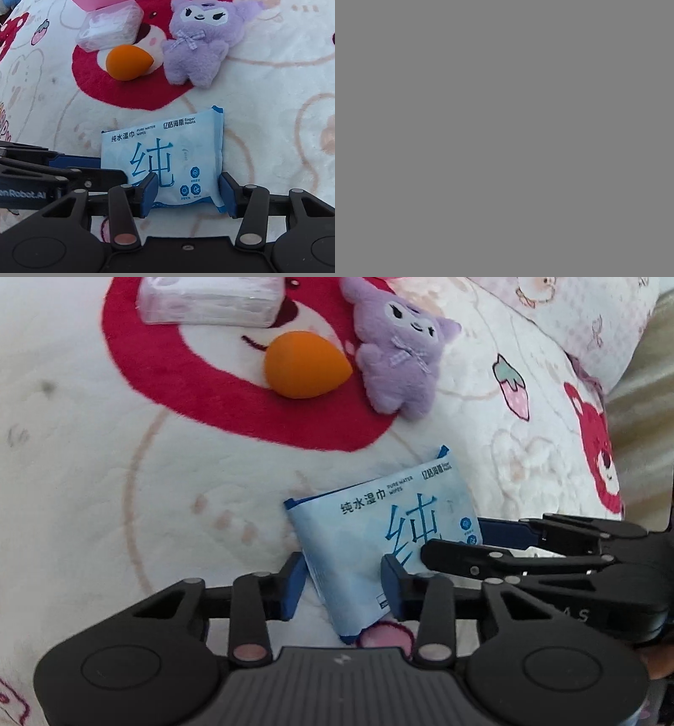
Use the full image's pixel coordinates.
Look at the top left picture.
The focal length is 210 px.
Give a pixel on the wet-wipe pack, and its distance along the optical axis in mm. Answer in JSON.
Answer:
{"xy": [178, 158], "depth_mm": 148}

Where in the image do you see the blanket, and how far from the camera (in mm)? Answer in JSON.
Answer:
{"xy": [290, 104], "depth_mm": 155}

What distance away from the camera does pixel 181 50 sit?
0.179m

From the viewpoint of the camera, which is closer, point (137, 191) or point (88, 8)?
point (137, 191)

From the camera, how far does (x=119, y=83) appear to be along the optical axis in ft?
0.764

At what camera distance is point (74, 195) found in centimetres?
8.7

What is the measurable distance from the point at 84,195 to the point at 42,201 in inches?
1.57

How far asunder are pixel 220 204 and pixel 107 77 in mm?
196

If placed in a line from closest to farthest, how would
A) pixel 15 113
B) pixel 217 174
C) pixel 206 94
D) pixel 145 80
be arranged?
pixel 217 174 → pixel 206 94 → pixel 145 80 → pixel 15 113

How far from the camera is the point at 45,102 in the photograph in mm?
283

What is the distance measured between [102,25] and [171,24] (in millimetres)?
109

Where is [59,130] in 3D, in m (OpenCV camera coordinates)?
(-0.140, -0.006, 0.249)

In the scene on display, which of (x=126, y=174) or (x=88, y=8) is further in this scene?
(x=88, y=8)

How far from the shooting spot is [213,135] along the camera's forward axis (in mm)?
140

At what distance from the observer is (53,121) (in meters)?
0.260

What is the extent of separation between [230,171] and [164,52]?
129 millimetres

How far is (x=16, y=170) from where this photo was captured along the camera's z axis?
101mm

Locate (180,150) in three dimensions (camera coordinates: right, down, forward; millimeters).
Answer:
(9, 10, 149)

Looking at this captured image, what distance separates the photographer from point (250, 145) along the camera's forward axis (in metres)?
0.159
